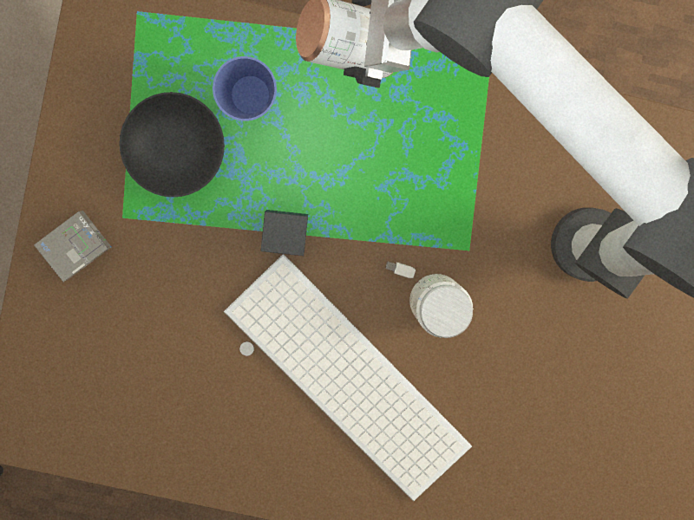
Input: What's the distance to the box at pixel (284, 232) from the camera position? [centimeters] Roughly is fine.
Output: 131 cm
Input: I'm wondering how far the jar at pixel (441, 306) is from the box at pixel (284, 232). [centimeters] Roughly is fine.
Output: 26 cm
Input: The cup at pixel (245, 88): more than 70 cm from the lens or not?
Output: yes
